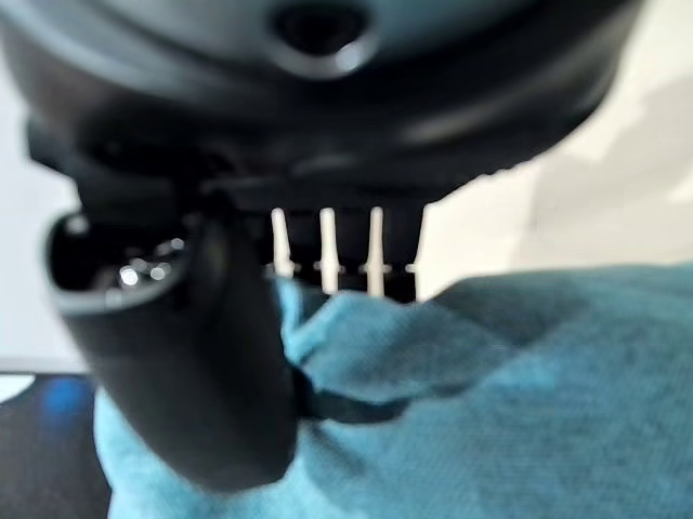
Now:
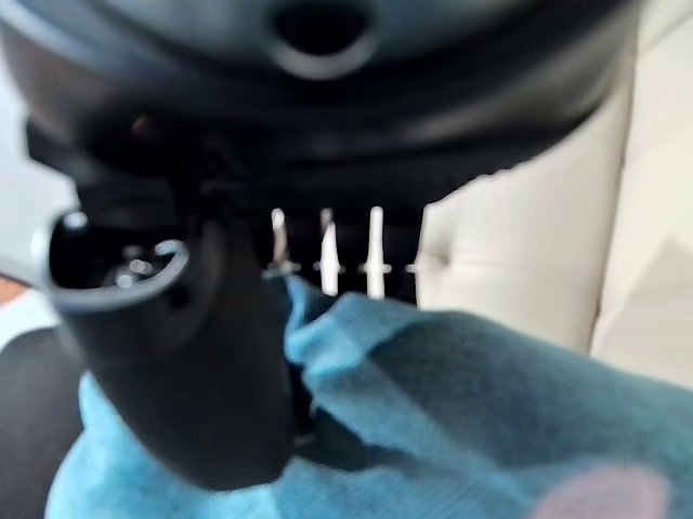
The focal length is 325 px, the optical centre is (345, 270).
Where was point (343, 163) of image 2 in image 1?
on the gripper
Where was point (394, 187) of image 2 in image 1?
on the gripper
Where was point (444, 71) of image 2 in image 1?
on the gripper
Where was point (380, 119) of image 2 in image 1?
on the gripper
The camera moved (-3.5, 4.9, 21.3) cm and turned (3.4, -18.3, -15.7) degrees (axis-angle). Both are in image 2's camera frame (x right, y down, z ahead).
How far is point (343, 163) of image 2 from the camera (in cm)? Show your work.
Same point in image 1: it moves with the camera, so can't triangulate
Depth ≈ 6.3 cm
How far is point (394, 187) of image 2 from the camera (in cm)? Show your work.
Same point in image 1: it moves with the camera, so can't triangulate
Depth ≈ 7.2 cm
